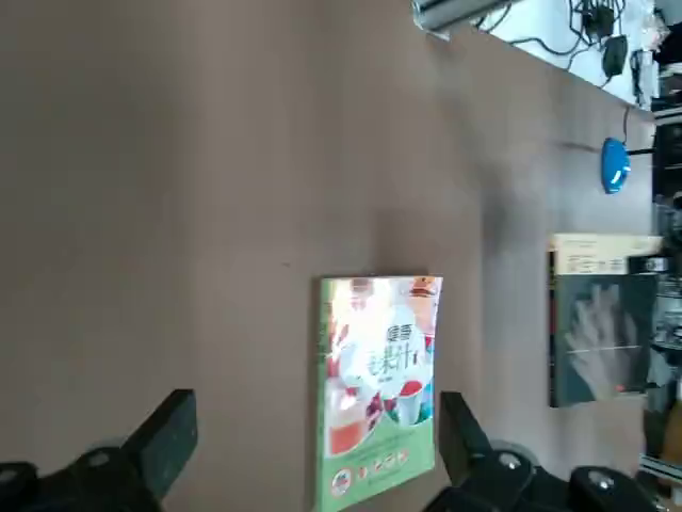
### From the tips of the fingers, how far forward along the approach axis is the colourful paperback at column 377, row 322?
Approx. 29.1 cm.

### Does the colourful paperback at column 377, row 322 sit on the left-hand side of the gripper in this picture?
Nope.

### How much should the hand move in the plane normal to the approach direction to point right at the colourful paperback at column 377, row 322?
4.1 cm right, 5.2 cm down.

